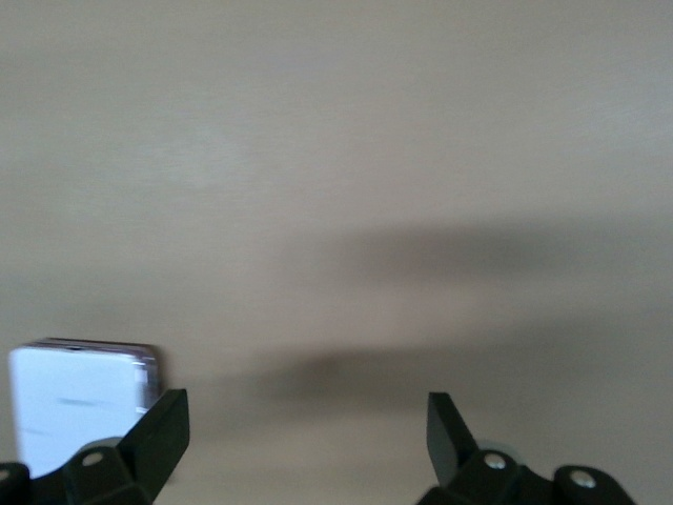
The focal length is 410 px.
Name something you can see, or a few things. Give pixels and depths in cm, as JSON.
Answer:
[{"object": "phone", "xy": [73, 405], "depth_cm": 21.7}]

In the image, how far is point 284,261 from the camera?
0.717 ft

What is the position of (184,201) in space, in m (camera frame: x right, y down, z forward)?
(-0.083, -0.028, 0.218)

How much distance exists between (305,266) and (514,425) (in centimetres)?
14.3

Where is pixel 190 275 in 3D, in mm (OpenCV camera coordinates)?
(-81, 12, 223)

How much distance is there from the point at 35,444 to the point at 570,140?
0.326 metres

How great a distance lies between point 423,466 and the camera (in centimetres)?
22.7

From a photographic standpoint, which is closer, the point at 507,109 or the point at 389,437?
the point at 507,109

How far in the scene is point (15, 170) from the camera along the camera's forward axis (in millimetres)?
223

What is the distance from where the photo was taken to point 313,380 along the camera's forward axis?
22.5cm

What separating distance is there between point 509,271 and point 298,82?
14.6 cm

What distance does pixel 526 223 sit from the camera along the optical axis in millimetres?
207

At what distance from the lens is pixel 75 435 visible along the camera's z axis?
0.719 ft

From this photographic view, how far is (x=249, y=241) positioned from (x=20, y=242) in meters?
0.132

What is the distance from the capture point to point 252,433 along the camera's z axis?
231mm

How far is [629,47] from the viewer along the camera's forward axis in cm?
19.4
